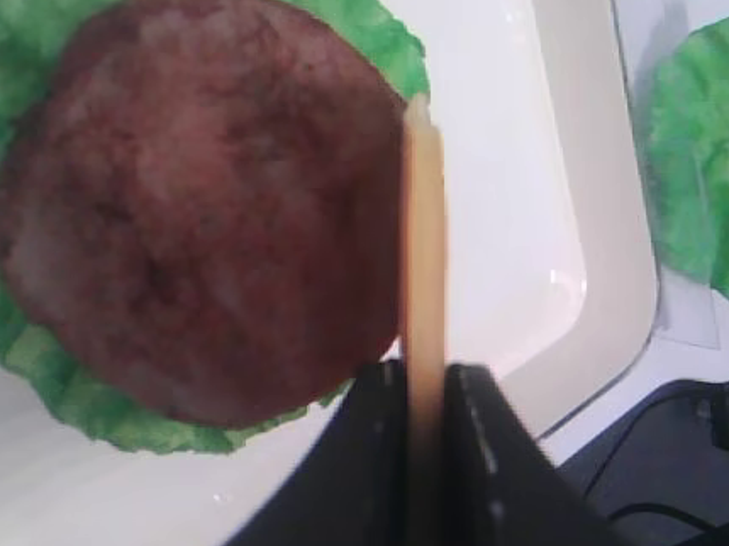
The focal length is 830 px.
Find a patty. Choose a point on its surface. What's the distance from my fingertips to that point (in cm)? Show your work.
Where the fingertips would meet: pixel (425, 395), depth: about 12.1 cm
Patty: pixel (199, 199), depth: about 16.3 cm
Forward = object depth - fingertip depth = 16.3 - 12.1 = 4.2 cm
Right of the fingertips: about -4.4 cm
Down from the fingertips: about -2.9 cm
Distance = sqrt(forward^2 + right^2 + down^2) = sqrt(4.2^2 + (-4.4)^2 + (-2.9)^2) = 6.7 cm
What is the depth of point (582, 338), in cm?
29.6
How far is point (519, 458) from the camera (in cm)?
8.9
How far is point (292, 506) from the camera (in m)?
0.08
